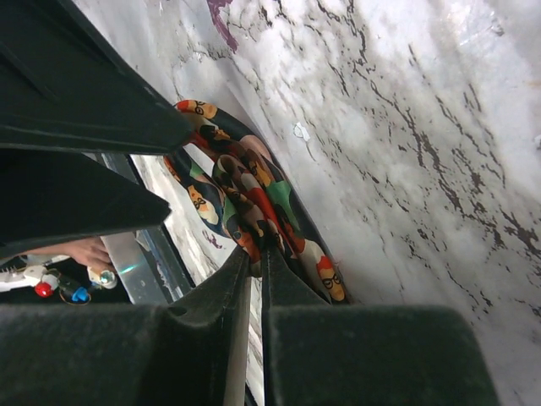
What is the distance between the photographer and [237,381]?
8.2 cm

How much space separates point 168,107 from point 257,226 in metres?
0.053

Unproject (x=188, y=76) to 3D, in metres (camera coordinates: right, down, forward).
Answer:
(-0.040, -0.061, 0.159)

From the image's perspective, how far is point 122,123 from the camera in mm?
104

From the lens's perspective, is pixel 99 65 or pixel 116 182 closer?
pixel 99 65

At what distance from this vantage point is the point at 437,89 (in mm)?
72

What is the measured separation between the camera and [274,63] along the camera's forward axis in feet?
0.359

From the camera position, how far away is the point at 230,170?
135mm

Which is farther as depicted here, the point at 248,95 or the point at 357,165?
the point at 248,95

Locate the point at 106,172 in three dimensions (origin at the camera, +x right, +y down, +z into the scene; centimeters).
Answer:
(-8.5, -1.6, 16.9)

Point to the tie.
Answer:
(245, 190)

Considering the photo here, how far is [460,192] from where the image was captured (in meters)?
0.077

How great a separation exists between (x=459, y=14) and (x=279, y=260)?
0.084m

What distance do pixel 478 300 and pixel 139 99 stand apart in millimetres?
115

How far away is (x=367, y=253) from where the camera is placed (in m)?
0.109

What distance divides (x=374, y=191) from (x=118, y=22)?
0.198 metres

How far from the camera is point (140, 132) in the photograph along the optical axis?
105mm

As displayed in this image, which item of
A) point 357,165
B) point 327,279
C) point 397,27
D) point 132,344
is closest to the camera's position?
point 132,344
